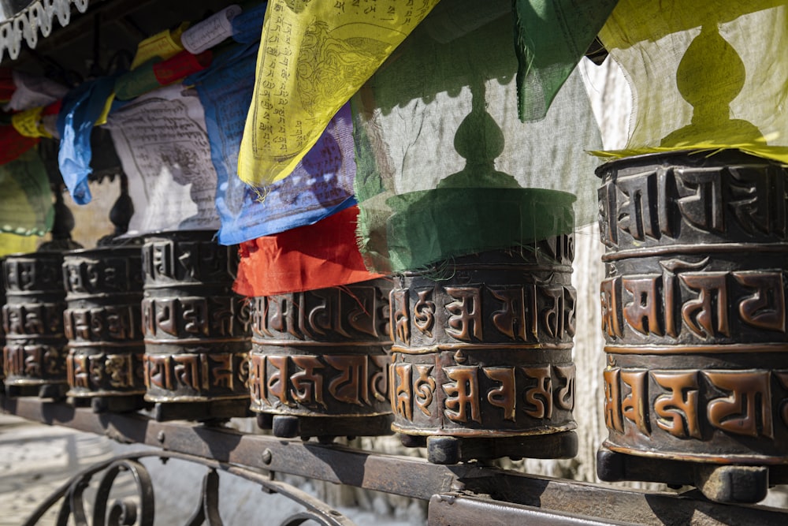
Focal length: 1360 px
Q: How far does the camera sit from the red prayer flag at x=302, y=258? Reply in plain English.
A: The red prayer flag at x=302, y=258 is at a depth of 160 centimeters.
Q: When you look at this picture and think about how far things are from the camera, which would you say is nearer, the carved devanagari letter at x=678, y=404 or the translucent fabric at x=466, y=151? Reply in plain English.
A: From the camera's viewpoint, the closer of the carved devanagari letter at x=678, y=404 and the translucent fabric at x=466, y=151 is the carved devanagari letter.
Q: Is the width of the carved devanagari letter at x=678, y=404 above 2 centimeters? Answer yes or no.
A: Yes.
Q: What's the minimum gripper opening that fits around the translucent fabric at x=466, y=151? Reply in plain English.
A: Measured across, the translucent fabric at x=466, y=151 comes to 25 centimeters.
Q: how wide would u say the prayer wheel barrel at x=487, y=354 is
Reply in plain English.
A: Width-wise, the prayer wheel barrel at x=487, y=354 comes in at 19 centimeters.
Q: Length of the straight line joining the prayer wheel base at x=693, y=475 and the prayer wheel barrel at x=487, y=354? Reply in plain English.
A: From the prayer wheel base at x=693, y=475 to the prayer wheel barrel at x=487, y=354 it is 25 centimeters.
